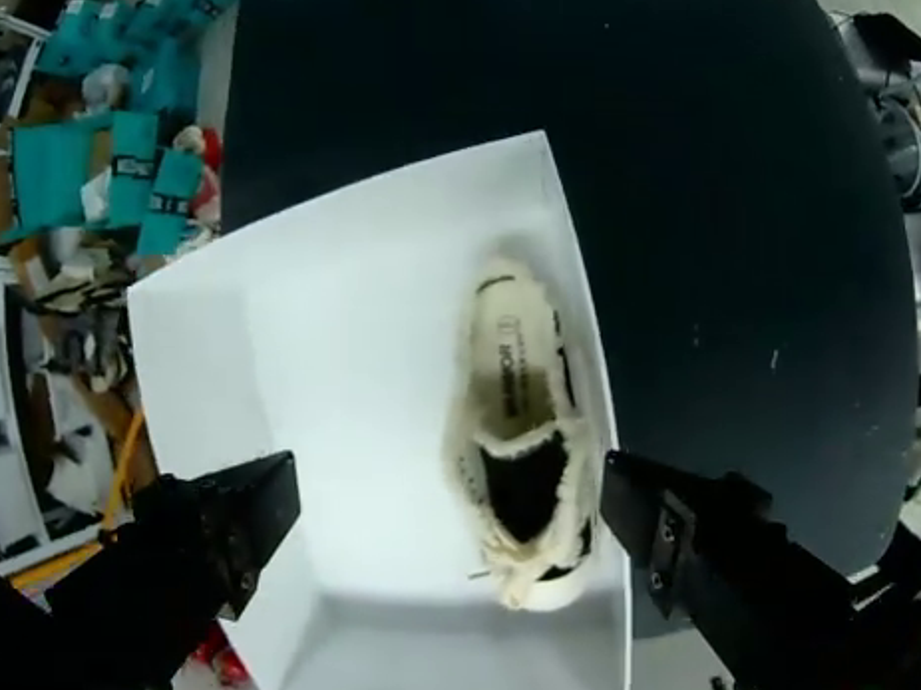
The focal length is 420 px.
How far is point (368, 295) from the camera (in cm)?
34.1
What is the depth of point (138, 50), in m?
1.26
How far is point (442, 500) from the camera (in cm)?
32.7
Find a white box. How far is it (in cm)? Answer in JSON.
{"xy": [301, 333], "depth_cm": 35.7}
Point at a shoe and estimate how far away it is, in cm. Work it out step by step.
Position in the image: (518, 440)
Opposite edges: (445, 456), (582, 419)
Size in pixels = √((582 − 445)² + (456 − 419)²) = 142 px
Real size ≈ 7.9 cm
Distance = focal length × real size / size in pixels = 420 × 7.9 / 142 = 23.4 cm
